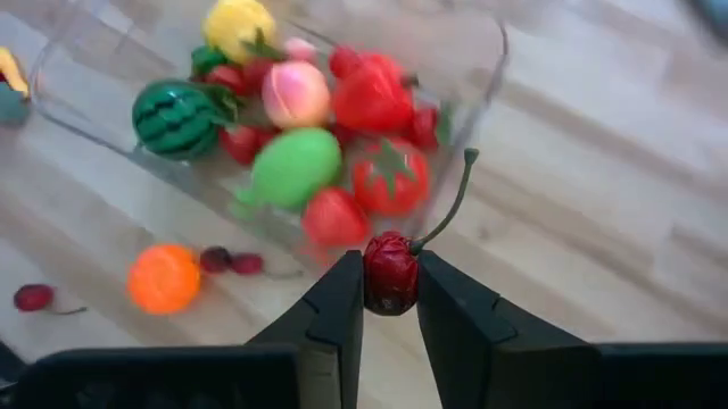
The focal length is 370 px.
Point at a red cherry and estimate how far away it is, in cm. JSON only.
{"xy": [246, 265], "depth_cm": 28.1}
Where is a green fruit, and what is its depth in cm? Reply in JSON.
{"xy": [297, 165], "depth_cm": 25.8}
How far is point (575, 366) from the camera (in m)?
0.041
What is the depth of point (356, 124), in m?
0.271
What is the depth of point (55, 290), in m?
0.309
